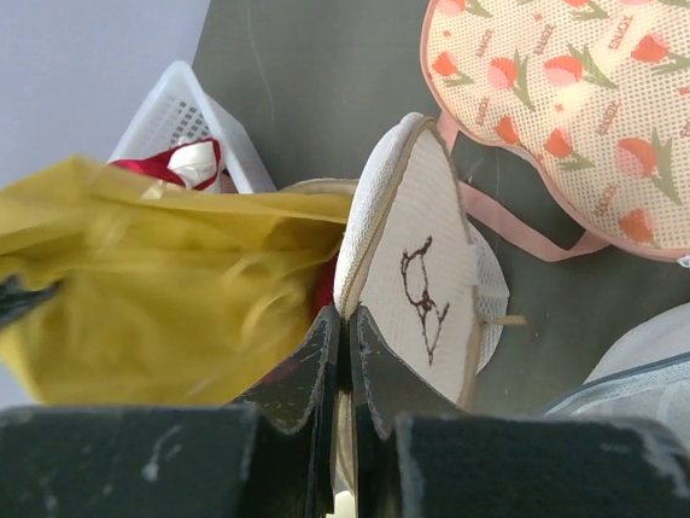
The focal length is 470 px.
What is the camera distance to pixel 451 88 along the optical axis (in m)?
0.381

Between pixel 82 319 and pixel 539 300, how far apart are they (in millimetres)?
290

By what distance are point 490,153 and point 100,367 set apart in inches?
12.47

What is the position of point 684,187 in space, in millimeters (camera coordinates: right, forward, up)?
(197, 265, 41)

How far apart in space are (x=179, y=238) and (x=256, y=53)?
0.494 m

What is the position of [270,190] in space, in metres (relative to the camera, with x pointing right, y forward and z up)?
(-0.079, 0.508, 0.074)

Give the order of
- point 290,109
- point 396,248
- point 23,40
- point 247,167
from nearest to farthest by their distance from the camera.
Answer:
point 396,248, point 247,167, point 290,109, point 23,40

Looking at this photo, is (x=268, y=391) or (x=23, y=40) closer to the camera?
(x=268, y=391)

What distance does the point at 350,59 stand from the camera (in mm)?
504

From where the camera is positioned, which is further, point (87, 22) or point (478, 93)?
point (87, 22)

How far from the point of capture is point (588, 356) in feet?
1.037

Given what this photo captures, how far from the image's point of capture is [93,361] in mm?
199

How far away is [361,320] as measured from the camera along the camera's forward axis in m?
0.126

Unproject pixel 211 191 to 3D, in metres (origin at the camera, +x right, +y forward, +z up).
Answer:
(-0.121, 0.434, 0.062)

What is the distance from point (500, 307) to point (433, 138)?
0.194 meters

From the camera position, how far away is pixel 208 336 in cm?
21.0

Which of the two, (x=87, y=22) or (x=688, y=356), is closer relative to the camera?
(x=688, y=356)

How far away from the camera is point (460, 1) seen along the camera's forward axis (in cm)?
38.0

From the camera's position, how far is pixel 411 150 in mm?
176

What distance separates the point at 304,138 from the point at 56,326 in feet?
1.259

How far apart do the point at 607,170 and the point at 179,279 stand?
0.266 meters

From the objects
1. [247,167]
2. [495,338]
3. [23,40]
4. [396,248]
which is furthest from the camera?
[23,40]

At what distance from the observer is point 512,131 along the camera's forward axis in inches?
13.92
